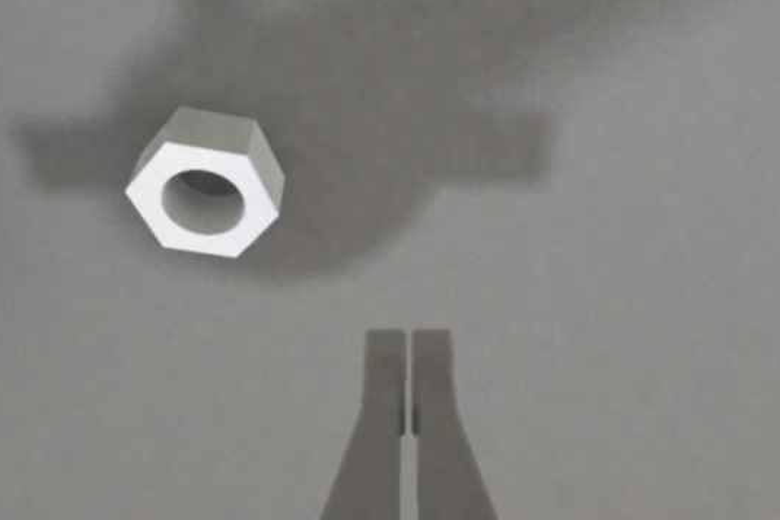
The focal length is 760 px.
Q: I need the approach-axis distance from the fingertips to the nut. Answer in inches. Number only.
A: 3.1
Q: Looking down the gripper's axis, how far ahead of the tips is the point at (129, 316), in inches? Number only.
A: 3.3
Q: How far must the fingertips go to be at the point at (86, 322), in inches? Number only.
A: 6.1
